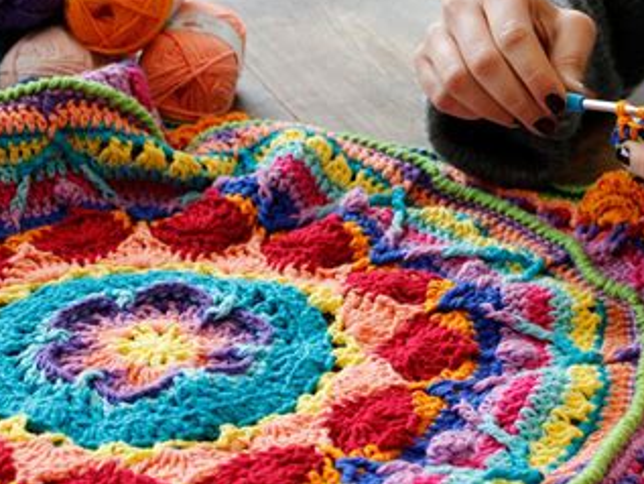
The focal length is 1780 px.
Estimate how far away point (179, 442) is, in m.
0.814
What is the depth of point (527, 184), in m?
1.023
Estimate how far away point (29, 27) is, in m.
1.065
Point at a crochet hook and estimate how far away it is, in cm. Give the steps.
Pixel: (594, 104)
Endpoints: (565, 102), (640, 110)
Size in the image = sqrt((640 - 565)**2 + (110 - 102)**2) = 75 px
Actual size ~ 4.1 cm
Distance from the camera = focal length * actual size / size in the image = 1780 * 4.1 / 75 = 97.3 cm
